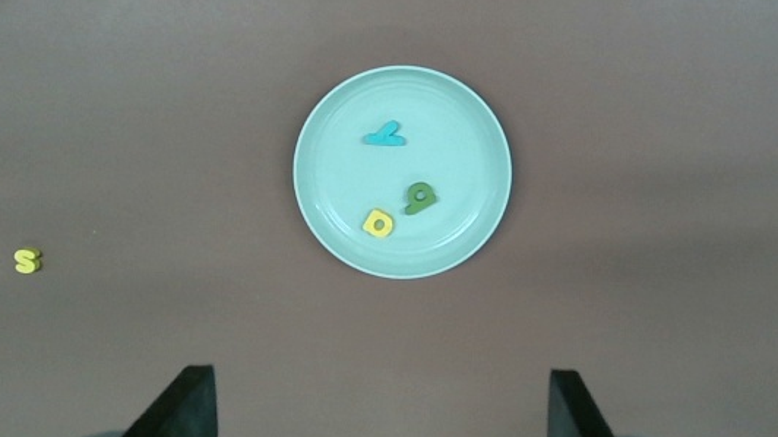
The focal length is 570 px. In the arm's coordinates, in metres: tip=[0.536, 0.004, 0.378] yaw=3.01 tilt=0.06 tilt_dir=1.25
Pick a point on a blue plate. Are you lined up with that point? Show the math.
Blue plate: at (402, 162)
Going straight down, the gripper lands at: (414, 168)
Gap right in the image ≈ -0.011 m
Gap up in the image ≈ 0.006 m
Image right, in the arm's axes = (cos(yaw), sin(yaw)) = (cos(3.01), sin(3.01)) = (-0.991, 0.131)
Image up, in the arm's axes = (-sin(yaw), cos(yaw)) = (-0.131, -0.991)
Move = gap right * image right + gap up * image up = -0.011 * (-0.991, 0.131) + 0.006 * (-0.131, -0.991) = (0.010, -0.007) m
Target = tip + move = (0.536, 0.004) + (0.010, -0.007) = (0.546, -0.003) m
Length of the move = sqrt(0.010^2 + (-0.007)^2) = 0.012 m
Lined up (within 0.02 m)? 0.012 < 0.02, so yes
